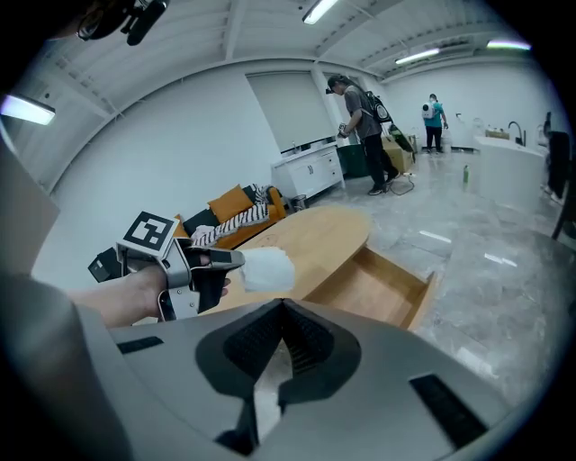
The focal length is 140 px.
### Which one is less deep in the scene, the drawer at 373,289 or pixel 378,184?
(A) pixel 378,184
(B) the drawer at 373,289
B

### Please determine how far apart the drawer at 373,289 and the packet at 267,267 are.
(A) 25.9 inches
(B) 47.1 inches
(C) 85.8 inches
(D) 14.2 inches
D

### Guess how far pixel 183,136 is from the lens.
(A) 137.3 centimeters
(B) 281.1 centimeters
A

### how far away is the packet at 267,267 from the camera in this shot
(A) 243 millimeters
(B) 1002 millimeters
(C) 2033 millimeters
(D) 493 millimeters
A

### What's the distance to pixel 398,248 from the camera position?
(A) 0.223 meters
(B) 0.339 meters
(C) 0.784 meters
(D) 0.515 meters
C

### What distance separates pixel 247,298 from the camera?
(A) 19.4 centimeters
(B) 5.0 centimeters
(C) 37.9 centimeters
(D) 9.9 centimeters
C

